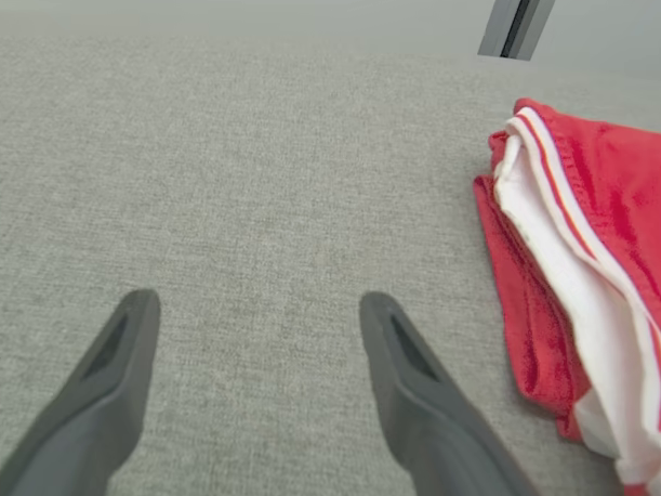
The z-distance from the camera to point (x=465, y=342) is 17 cm.
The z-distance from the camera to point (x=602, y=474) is 15 cm.
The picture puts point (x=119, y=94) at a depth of 27 cm.
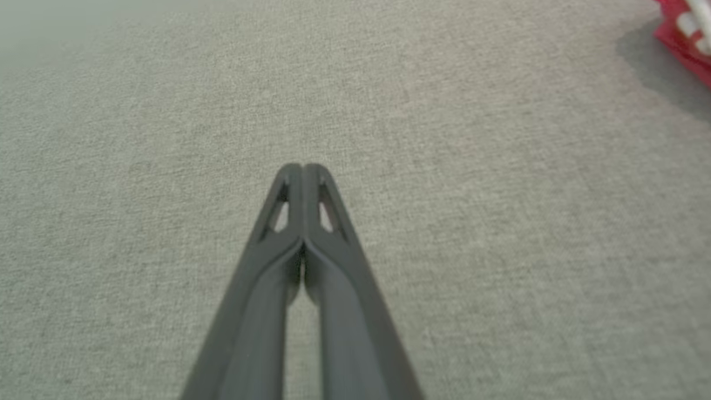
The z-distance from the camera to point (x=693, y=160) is 15 cm.
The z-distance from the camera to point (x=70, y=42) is 33 cm.
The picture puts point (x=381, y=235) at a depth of 15 cm.
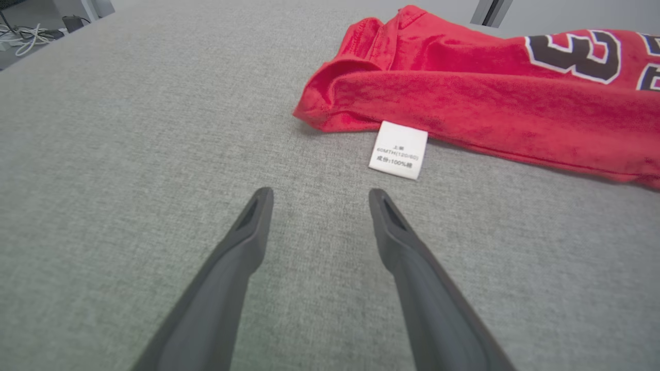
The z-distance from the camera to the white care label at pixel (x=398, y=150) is 14 cm.
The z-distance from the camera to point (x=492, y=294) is 10 cm.
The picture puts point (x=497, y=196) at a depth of 13 cm.
